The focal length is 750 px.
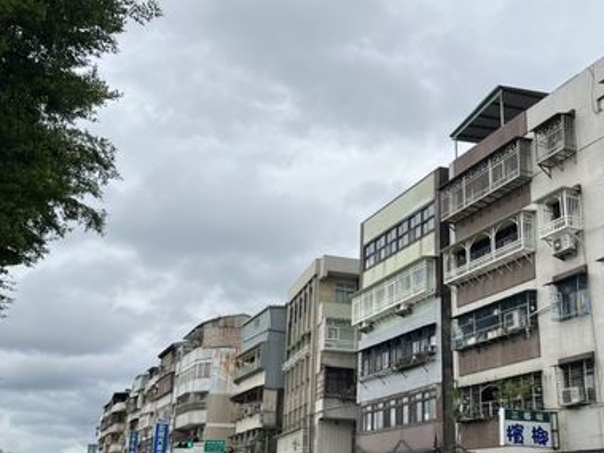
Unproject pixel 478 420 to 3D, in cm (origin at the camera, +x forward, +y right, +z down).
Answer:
(3033, 736, 806)

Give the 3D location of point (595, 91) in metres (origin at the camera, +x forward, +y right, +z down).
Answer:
(27.36, 10.85, -4.98)

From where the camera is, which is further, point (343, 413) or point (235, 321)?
point (235, 321)

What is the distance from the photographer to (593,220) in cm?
2624

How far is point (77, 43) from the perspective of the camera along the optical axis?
457 inches

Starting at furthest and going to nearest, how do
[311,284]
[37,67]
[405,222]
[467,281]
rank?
[311,284] > [405,222] > [467,281] > [37,67]

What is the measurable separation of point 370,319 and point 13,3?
34819 mm

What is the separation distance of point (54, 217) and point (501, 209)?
893 inches

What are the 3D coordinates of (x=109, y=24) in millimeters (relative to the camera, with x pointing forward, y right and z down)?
(11505, -2814, -2947)

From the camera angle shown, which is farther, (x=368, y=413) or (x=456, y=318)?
(x=368, y=413)

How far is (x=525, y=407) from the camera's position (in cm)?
2791

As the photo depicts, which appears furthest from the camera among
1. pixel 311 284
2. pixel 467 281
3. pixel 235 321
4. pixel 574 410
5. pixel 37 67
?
pixel 235 321

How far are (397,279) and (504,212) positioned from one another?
9165 millimetres

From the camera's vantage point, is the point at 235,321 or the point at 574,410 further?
the point at 235,321

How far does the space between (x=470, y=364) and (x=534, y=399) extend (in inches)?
188

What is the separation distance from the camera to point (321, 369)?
48.4 metres

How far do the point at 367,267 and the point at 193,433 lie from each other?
39.0 m

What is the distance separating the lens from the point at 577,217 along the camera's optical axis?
88.3 feet

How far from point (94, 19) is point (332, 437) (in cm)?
3949

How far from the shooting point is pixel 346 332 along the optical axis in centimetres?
4934

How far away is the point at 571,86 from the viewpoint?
94.7 ft

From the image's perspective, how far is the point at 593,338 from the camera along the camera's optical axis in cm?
2509

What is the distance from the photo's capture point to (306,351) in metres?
52.2
